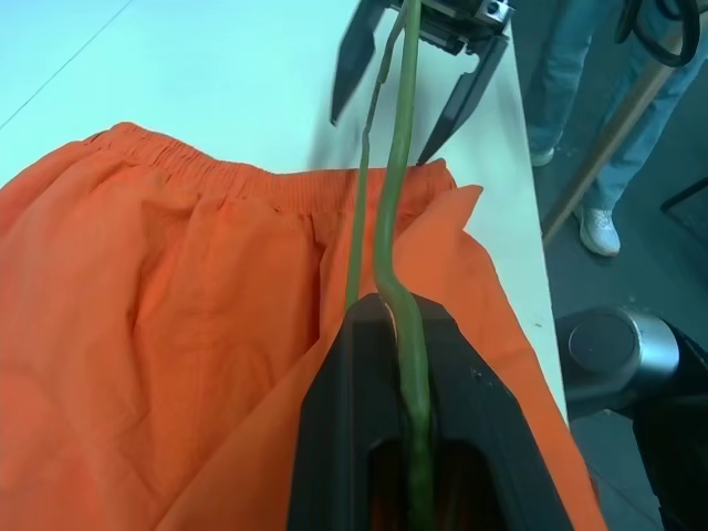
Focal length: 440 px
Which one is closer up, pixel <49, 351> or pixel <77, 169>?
pixel <49, 351>

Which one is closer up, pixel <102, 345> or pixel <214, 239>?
pixel <102, 345>

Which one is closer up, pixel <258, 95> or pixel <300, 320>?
pixel <300, 320>

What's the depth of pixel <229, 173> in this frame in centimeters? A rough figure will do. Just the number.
25

